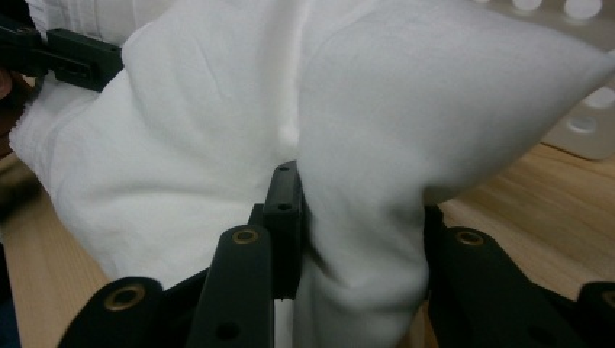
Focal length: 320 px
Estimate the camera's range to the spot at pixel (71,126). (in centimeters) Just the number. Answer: 15
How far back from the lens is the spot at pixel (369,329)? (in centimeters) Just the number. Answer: 8
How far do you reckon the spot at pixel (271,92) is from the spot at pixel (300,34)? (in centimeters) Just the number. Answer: 2
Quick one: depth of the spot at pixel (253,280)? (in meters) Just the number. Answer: 0.06
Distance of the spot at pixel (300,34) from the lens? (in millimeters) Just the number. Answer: 97
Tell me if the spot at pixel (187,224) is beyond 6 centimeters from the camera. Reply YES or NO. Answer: YES
